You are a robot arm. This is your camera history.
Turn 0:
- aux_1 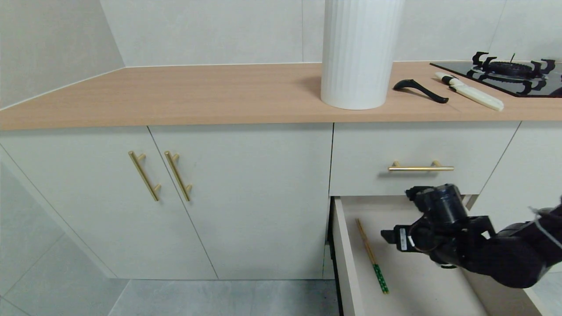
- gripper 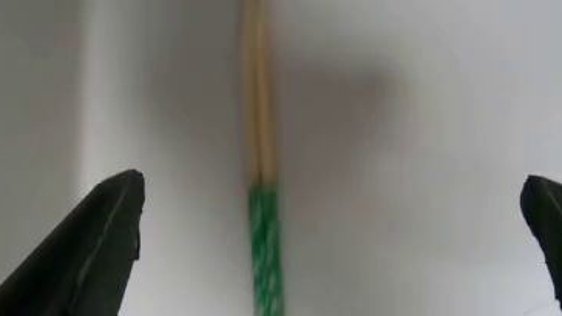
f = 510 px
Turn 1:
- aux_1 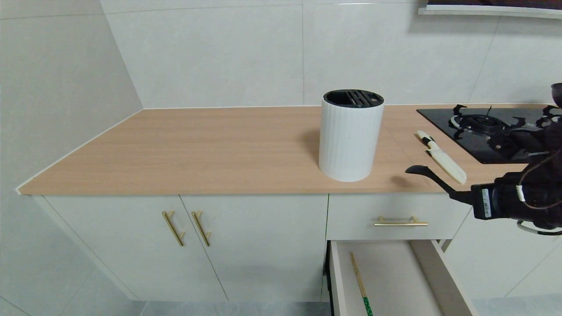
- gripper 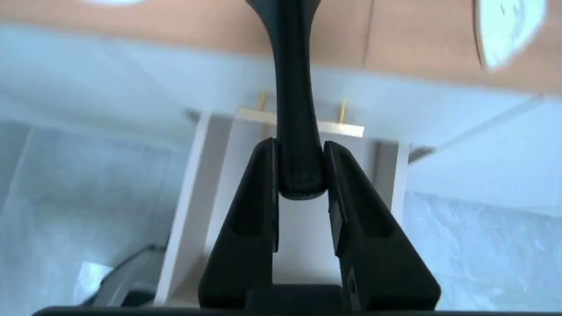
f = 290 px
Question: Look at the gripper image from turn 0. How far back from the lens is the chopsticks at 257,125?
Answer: 9.5 inches

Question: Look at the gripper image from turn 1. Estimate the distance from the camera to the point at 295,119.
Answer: 6.3 inches

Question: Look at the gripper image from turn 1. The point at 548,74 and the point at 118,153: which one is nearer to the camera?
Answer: the point at 548,74

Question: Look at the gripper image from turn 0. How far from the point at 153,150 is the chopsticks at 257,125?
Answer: 2.0 inches

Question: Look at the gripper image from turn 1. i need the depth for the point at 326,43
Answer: 8.8 inches

